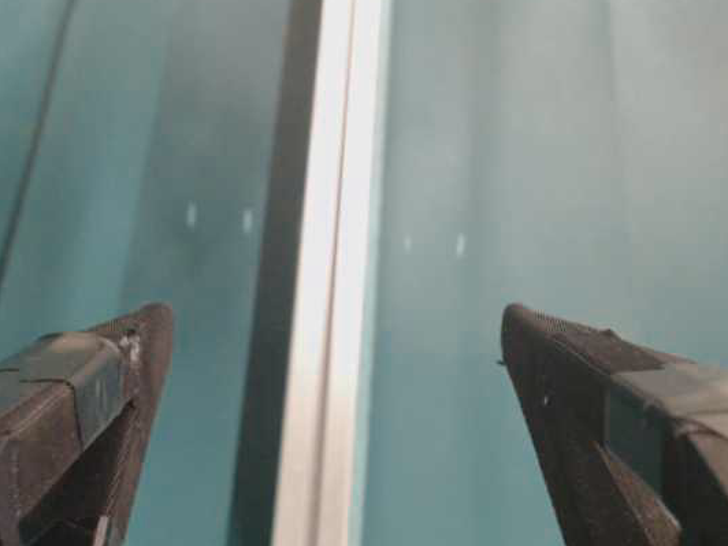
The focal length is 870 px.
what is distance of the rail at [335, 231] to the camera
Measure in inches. 17.2
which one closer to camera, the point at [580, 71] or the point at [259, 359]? point at [259, 359]
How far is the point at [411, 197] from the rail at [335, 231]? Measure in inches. 3.0
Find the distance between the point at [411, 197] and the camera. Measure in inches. 19.6
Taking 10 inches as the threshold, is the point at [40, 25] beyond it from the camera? yes
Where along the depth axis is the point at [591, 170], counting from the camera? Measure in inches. 20.6
